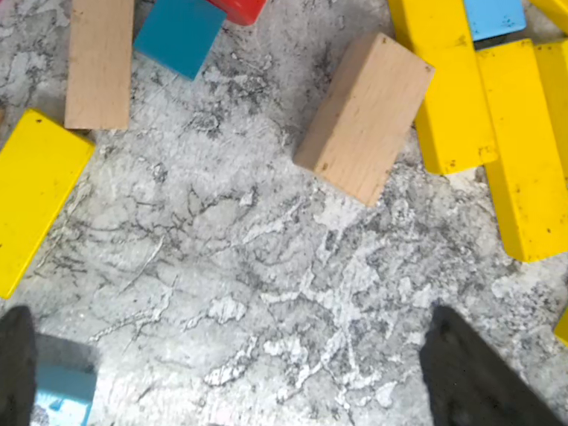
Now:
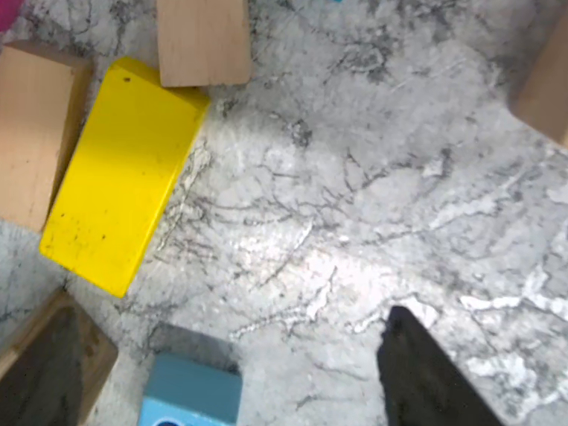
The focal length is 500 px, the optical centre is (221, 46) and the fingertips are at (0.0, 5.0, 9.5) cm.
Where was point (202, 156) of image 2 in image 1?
[84, 188]
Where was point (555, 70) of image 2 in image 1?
[315, 132]
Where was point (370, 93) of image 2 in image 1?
[208, 145]
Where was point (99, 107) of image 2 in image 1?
[12, 142]
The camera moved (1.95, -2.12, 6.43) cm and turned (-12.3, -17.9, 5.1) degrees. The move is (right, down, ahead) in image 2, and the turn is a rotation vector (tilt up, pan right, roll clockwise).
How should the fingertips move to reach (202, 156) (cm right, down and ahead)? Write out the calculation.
Match in image 1: (84, 188)
Lens distortion: small
With the camera's turn undone = (84, 188) rotated by (12.3, 17.9, -5.1) degrees = (253, 78)
Parallax in y = 78 - 156 = -78 px
Pixels from centre = 78 - 46 = 32 px
Depth = (focal length * move down - pixels from centre * move ahead) / parallax = (500 * (-2.12) - 32 * 6.43) / (-78) = (-1060 - 205.76) / (-78) = -1265.76 / (-78) = 16.2 cm
Right of the camera ≈ -0.6 cm
Down from the camera ≈ 3.3 cm
Offset = (right, down, depth) - fingertips = (-0.6, 3.3, 16.2) - (0.0, 5.0, 9.5) = (-0.6, -1.7, 6.7) cm
Between the fingers? no
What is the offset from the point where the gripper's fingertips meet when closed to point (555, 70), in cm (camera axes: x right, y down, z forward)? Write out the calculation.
Match in image 1: (315, 132)
Lens distortion: small
With the camera's turn undone = (315, 132) rotated by (12.3, 17.9, -5.1) degrees = (494, 10)
Parallax in x = 494 - 555 = -61 px
Pixels from centre = 494 - 221 = 273 px
Depth = (focal length * move right - pixels from centre * move ahead) / parallax = (500 * 1.95 - 273 * 6.43) / (-61) = (975 - 1755.39) / (-61) = -780.39 / (-61) = 12.8 cm
Right of the camera = (x - centre x) * depth / focal length = (555 - 221) * 12.8 / 500 = 8.6 cm
Down from the camera = (y - centre y) * depth / focal length = (70 - 46) * 12.8 / 500 = 0.6 cm
Offset = (right, down, depth) - fingertips = (8.6, 0.6, 12.8) - (0.0, 5.0, 9.5) = (8.6, -4.4, 3.3) cm
Between the fingers? no
